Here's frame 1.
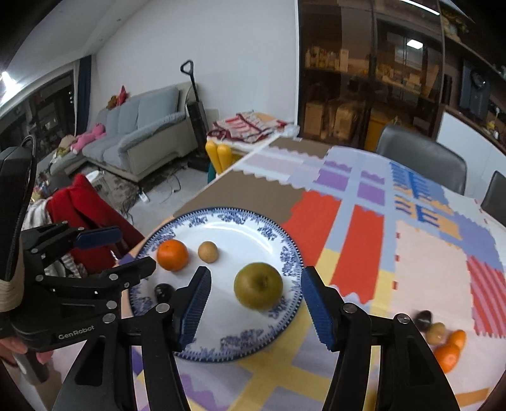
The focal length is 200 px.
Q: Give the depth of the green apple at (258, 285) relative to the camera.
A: 16.8 centimeters
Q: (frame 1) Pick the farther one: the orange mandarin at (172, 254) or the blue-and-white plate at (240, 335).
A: The orange mandarin
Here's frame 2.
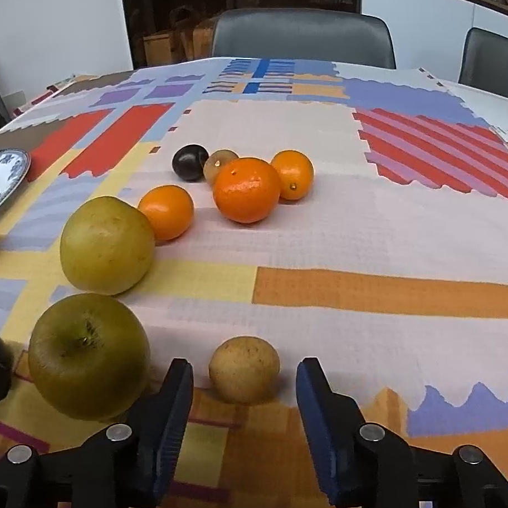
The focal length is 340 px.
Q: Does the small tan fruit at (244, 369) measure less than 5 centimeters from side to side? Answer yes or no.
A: Yes
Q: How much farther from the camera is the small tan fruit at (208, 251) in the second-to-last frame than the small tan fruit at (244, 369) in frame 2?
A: 10.5 centimeters
